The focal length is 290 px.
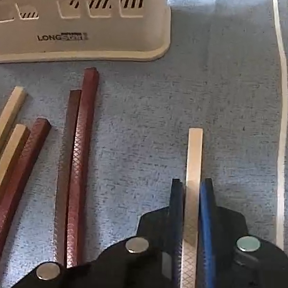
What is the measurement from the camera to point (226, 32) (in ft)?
0.571

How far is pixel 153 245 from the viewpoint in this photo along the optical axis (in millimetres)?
85

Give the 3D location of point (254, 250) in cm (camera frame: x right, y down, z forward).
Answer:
(3.0, 3.1, 7.5)

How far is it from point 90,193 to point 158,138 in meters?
0.044

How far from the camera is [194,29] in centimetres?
17.9

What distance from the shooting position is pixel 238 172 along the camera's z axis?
13.3 cm

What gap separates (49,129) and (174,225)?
8.8 cm

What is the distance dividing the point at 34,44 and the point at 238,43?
0.426ft

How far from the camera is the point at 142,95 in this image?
6.17 inches

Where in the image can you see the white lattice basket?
(65,46)

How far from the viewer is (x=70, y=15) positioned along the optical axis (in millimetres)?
147

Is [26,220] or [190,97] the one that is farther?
[190,97]

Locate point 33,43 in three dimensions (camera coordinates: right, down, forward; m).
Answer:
(-0.072, -0.061, 0.166)

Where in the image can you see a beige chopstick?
(195, 149)

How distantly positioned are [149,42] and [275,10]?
0.097 metres

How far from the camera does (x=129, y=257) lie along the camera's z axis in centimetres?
8.0

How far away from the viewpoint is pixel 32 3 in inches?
5.47

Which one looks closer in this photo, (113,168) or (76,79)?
(113,168)
